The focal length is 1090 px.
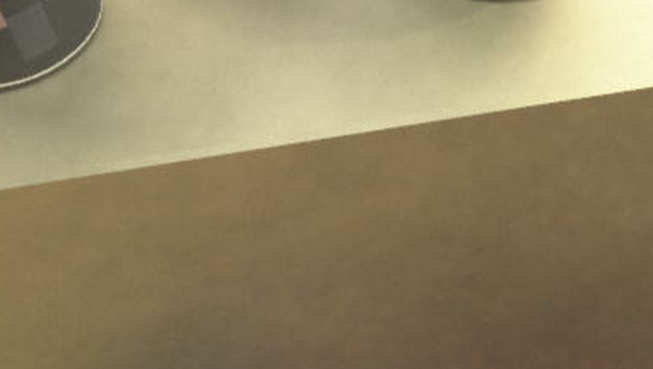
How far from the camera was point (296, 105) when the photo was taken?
36.6 cm

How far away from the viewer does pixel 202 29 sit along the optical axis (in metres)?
0.392

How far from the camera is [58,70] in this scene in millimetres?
388

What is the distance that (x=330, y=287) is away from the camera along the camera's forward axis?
0.429 meters
